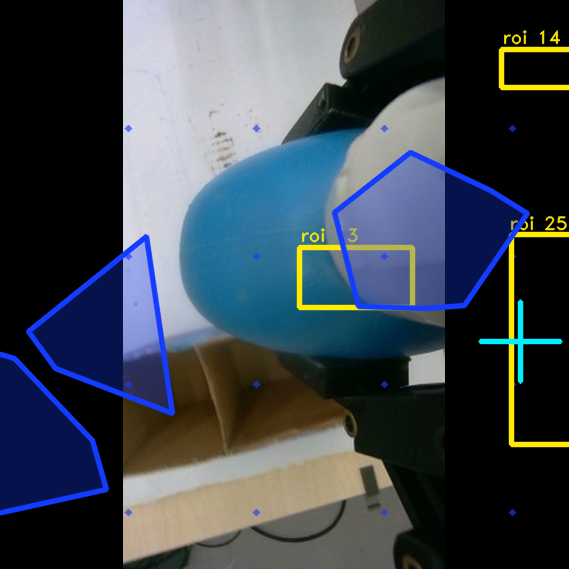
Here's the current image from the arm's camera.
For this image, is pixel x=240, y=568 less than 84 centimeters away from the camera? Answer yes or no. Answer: No.
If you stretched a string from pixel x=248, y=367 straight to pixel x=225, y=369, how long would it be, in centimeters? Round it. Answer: 9
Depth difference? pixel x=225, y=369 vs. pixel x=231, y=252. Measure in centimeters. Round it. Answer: 24
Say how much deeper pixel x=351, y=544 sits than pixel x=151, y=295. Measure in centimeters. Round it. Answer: 69
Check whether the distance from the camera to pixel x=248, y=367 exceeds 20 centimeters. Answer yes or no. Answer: Yes.
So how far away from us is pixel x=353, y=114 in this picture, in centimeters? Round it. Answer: 8
